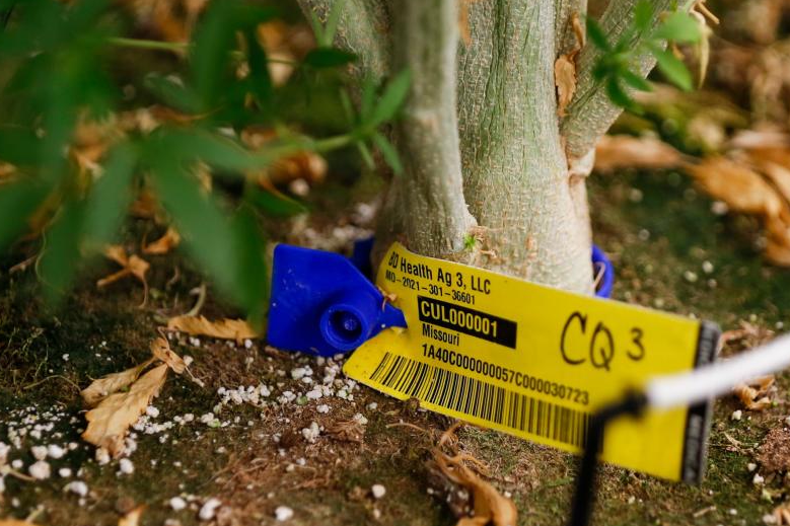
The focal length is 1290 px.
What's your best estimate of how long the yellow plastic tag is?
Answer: ~0.075 meters
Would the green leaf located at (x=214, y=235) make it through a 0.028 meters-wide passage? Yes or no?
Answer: yes
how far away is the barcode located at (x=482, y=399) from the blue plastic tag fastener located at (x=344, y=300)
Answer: ~0.041 meters
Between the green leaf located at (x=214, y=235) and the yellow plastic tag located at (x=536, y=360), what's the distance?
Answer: ~0.084 meters
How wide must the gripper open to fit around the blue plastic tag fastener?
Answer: ~0.023 meters
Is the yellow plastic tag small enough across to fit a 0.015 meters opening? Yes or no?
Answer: no
